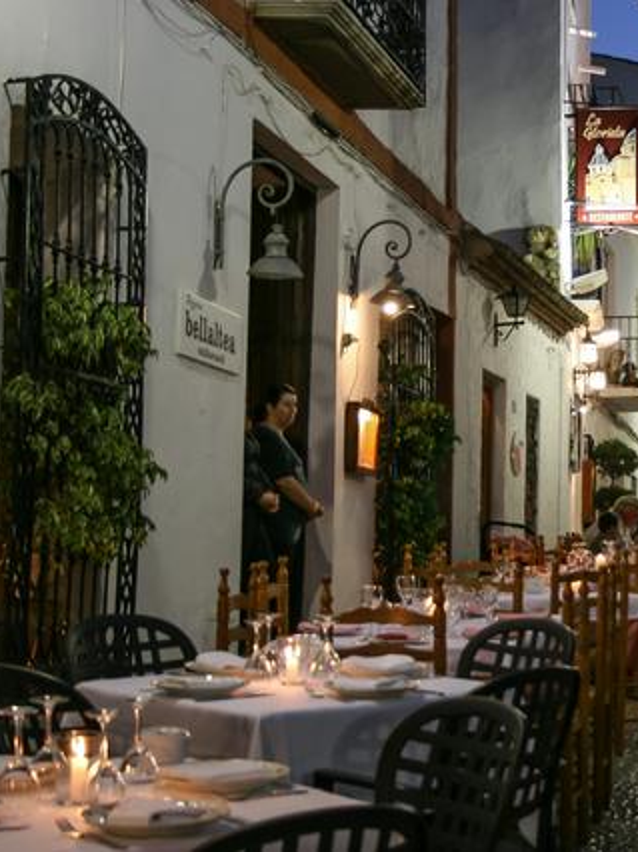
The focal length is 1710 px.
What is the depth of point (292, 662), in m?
6.074
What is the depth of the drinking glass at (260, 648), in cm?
624.2
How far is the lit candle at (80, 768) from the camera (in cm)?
380.1
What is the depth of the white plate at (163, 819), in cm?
353.3
